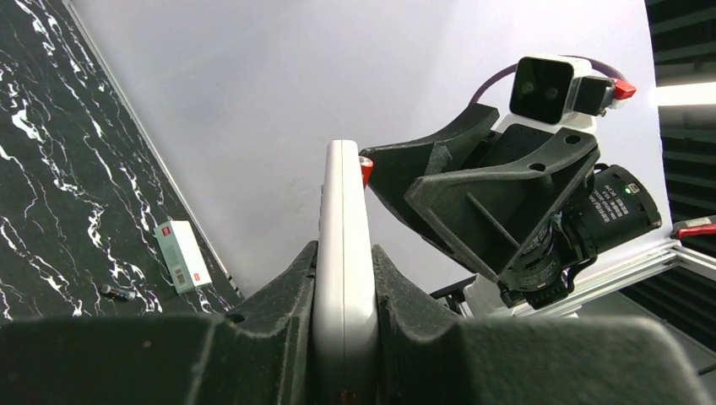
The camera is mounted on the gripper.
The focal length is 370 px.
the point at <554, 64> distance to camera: 9.5 in
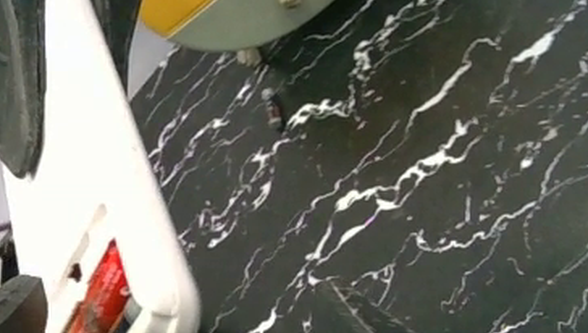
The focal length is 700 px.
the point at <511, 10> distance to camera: 20.3 in
